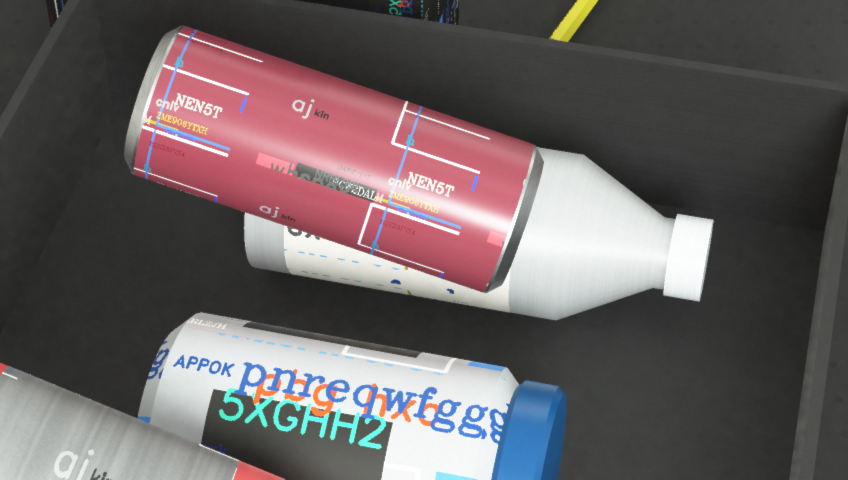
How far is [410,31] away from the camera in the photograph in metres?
0.76

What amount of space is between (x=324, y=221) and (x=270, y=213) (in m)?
0.02

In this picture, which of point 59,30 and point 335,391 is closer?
point 335,391

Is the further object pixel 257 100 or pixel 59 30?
pixel 59 30

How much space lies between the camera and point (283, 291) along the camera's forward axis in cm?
75.9

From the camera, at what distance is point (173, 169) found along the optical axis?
2.175ft

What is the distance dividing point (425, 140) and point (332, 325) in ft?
0.37

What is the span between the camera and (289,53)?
78.1cm

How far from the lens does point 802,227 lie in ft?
2.56

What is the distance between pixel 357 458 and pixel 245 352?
52mm

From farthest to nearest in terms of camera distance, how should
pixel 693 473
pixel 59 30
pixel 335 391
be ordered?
pixel 59 30
pixel 693 473
pixel 335 391

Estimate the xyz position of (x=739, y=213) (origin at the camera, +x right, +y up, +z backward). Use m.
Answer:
(0.123, 0.010, -0.784)

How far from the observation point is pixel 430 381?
632 mm

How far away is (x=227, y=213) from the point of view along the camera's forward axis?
0.79m

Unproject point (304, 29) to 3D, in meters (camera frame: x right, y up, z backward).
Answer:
(-0.046, 0.081, -0.771)

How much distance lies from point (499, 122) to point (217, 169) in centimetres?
15.7

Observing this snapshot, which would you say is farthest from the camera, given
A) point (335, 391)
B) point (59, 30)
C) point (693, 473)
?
point (59, 30)

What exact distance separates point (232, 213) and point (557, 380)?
0.15 metres

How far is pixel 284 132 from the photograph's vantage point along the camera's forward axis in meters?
0.65

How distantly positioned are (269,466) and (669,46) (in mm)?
323

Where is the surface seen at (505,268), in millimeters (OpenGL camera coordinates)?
(27, -9, -665)

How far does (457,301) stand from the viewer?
2.410ft

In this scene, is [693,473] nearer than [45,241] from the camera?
Yes
